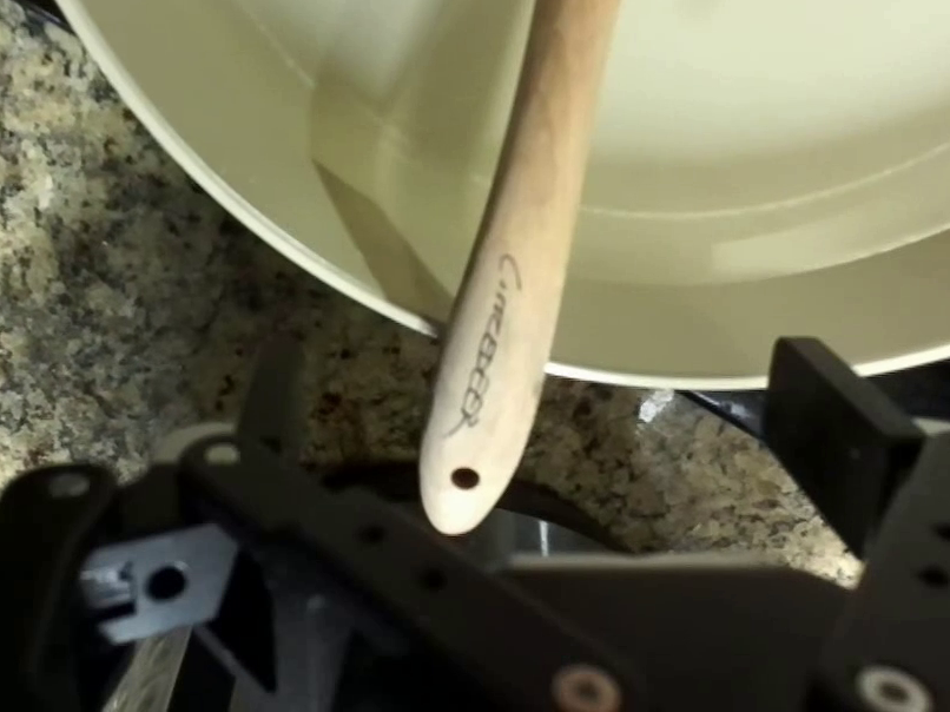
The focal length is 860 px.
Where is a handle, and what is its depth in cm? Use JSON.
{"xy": [490, 374], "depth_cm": 17.4}
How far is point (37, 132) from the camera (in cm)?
30.5
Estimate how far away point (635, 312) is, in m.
0.21
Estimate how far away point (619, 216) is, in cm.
22.0
